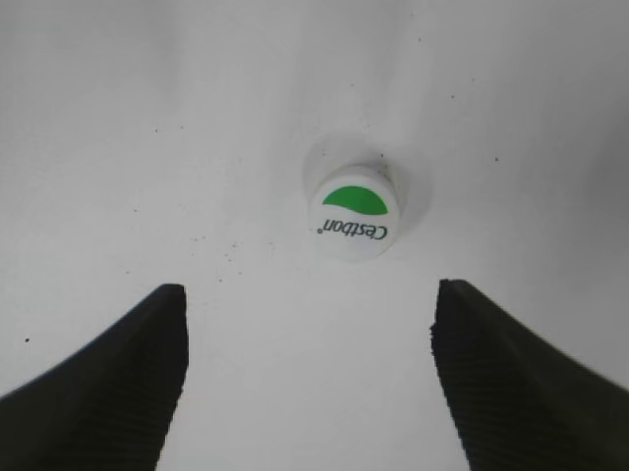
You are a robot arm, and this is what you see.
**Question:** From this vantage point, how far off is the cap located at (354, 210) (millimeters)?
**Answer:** Roughly 158 millimeters from the viewpoint.

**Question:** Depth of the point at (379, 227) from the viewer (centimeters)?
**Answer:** The camera is 15.9 centimeters from the point at (379, 227).

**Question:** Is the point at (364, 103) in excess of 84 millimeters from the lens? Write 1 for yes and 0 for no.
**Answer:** 1

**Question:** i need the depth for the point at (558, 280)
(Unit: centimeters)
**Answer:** I'd say 16.5 centimeters.

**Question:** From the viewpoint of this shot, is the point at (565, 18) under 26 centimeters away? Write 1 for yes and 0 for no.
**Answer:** 1

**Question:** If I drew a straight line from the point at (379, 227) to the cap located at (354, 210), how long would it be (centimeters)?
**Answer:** Approximately 1.0 centimeters.

